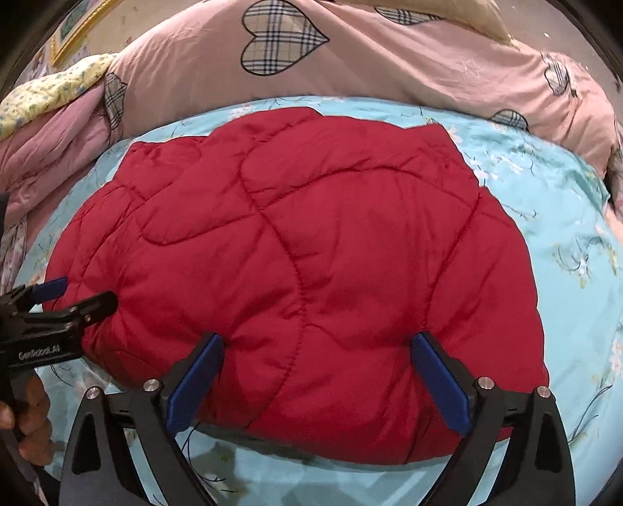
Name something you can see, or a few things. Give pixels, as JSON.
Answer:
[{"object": "beige pillow", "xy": [460, 15]}]

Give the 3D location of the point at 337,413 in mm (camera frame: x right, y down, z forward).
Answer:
(9, 64, 88)

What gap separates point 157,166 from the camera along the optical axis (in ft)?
0.704

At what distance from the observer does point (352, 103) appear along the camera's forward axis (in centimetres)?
41.7

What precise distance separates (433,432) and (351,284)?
3.26 inches

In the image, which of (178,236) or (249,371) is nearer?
(249,371)

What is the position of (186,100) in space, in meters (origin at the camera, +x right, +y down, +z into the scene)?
(-0.338, -0.429, 0.450)

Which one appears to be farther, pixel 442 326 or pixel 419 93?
pixel 419 93

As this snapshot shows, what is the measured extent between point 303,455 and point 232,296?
11.9 centimetres

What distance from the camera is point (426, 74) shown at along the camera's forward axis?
34.8 centimetres

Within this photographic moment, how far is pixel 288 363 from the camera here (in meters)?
0.100

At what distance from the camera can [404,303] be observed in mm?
106

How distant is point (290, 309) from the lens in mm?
111

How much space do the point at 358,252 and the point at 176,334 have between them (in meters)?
0.108

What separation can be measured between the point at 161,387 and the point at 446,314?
0.125 m

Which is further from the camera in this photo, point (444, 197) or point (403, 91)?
point (403, 91)

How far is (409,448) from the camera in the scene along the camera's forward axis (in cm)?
8.2

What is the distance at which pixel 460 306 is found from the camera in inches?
4.09
